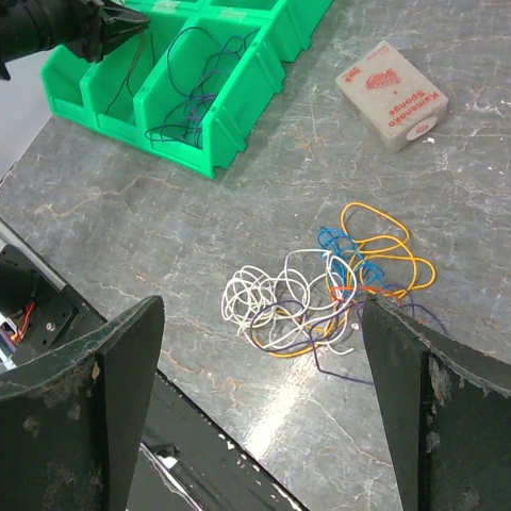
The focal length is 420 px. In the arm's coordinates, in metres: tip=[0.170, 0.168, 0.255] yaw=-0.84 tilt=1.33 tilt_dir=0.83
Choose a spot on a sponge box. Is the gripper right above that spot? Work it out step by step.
Sponge box: pixel (395, 98)
Spot straight below the gripper: (375, 384)
Offset right in the image ≈ 0.058 m
Offset up in the image ≈ 0.270 m
Image right, in the arm's axes = (cos(yaw), sin(yaw)) = (cos(-0.84), sin(-0.84)) = (0.667, -0.745)
Image up, in the arm's axes = (-sin(yaw), cos(yaw)) = (0.745, 0.667)
Move = offset right × image right + offset up × image up = 0.058 × (0.667, -0.745) + 0.270 × (0.745, 0.667) = (0.240, 0.137) m
New position = tip + move = (0.170, 0.168) + (0.240, 0.137) = (0.410, 0.305) m
Length of the move = √(0.240² + 0.137²) = 0.276 m
Lined up (within 0.02 m)? 0.276 ≥ 0.02, so no
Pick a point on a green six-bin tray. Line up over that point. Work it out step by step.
Green six-bin tray: pixel (143, 111)
Spot straight below the gripper: (375, 384)
Offset right in the image ≈ -0.225 m
Offset up in the image ≈ 0.323 m
Image right, in the arm's axes = (cos(yaw), sin(yaw)) = (cos(-0.84), sin(-0.84)) = (0.667, -0.745)
Image up, in the arm's axes = (-sin(yaw), cos(yaw)) = (0.745, 0.667)
Move = offset right × image right + offset up × image up = -0.225 × (0.667, -0.745) + 0.323 × (0.745, 0.667) = (0.091, 0.383) m
New position = tip + move = (0.170, 0.168) + (0.091, 0.383) = (0.261, 0.551) m
Length of the move = √(0.091² + 0.383²) = 0.394 m
Lined up before the move (within 0.02 m)? 0.394 ≥ 0.02, so no
